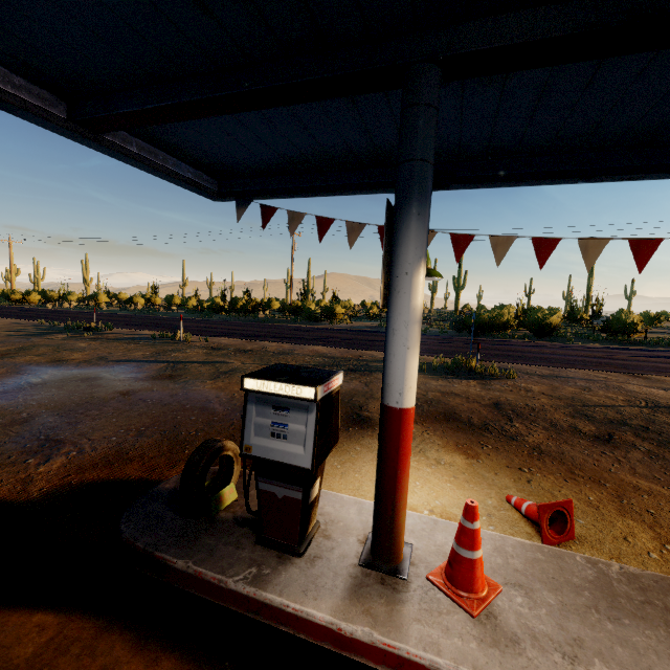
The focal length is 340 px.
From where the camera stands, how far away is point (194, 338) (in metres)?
15.7

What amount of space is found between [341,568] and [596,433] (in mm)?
5854

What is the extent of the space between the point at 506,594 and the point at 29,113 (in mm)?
5935

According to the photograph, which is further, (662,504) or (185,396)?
(185,396)

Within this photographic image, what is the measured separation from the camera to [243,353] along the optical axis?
12.5 m

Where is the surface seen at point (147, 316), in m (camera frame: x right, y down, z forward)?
(-15.63, -1.52, 27.86)

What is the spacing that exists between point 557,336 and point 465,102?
2325 centimetres

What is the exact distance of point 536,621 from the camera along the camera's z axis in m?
2.39

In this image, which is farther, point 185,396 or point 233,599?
point 185,396

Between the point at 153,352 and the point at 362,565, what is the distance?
11.9 meters

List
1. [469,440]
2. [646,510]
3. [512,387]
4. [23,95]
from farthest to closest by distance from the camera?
[512,387] > [469,440] > [646,510] > [23,95]

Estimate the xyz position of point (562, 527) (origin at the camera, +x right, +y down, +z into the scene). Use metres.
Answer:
(2.38, 2.01, 3.50)

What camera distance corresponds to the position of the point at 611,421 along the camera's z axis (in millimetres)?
6746

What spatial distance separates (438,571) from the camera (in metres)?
2.75

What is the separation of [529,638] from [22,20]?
564 centimetres

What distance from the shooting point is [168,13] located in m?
2.31

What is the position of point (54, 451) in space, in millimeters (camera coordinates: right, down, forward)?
(-4036, 1682, 4828)

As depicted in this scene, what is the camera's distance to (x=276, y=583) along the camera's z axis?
2.59m

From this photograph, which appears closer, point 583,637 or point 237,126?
point 583,637

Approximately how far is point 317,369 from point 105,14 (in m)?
3.06

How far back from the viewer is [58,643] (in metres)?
2.27

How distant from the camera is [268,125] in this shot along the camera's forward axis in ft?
12.4

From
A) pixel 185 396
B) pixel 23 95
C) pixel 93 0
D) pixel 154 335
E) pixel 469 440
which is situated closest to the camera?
pixel 93 0
